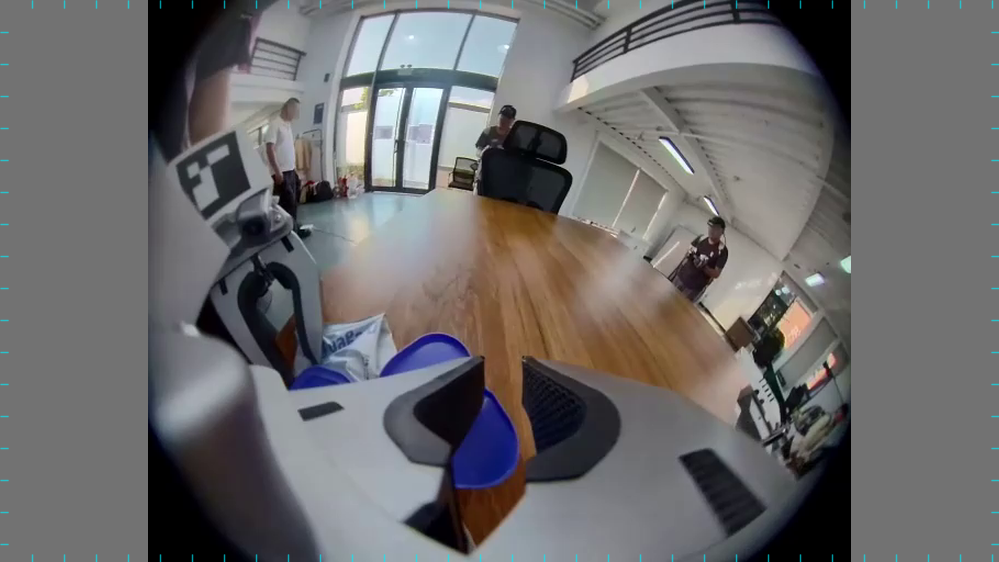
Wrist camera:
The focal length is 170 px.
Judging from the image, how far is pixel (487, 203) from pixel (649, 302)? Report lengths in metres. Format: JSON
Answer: {"result_m": 0.66}
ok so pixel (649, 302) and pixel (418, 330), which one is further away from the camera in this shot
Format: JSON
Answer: {"result": "pixel (649, 302)"}
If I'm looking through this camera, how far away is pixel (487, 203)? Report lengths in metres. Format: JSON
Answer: {"result_m": 0.67}
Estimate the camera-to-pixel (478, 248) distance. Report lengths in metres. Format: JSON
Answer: {"result_m": 0.33}
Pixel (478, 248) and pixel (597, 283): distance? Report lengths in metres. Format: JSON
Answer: {"result_m": 0.27}
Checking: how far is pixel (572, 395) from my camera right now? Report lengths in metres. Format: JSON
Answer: {"result_m": 0.06}
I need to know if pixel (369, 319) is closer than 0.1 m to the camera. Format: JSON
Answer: {"result": false}
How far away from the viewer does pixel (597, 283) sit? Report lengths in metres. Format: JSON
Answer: {"result_m": 0.33}
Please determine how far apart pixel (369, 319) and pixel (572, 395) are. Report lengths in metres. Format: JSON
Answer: {"result_m": 0.18}
